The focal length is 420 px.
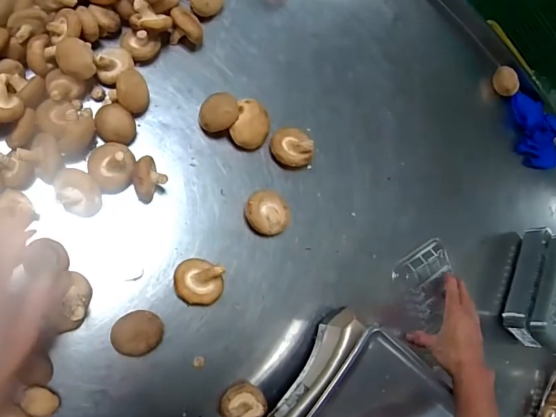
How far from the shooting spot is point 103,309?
429 millimetres

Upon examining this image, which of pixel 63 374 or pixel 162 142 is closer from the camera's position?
pixel 63 374

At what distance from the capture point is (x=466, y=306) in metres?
0.524

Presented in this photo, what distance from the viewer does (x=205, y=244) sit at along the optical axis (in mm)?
483

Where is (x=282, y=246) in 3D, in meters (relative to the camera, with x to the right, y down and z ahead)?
(0.006, 0.046, 0.514)

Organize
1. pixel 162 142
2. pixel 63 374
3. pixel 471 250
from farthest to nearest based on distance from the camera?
pixel 471 250 → pixel 162 142 → pixel 63 374

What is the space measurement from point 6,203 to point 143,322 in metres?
0.205

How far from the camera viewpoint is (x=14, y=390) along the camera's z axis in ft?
1.131

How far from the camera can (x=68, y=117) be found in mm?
409

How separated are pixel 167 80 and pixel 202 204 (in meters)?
0.166

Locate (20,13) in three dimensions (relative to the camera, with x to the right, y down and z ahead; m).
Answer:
(-0.278, -0.235, 0.377)

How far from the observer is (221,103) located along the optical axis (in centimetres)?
47.5

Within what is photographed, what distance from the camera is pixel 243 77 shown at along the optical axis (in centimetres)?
53.4

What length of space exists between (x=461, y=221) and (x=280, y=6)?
16.89 inches

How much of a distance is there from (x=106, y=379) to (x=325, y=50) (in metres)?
0.532

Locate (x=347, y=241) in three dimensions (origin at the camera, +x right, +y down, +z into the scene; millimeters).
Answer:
(94, 42, 551)

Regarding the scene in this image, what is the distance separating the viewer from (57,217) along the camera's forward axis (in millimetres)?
435

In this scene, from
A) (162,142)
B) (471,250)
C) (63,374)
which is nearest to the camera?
(63,374)

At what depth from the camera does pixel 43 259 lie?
0.386 meters

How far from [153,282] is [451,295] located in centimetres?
39.8

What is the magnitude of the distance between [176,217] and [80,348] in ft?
0.621

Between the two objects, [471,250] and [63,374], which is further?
[471,250]
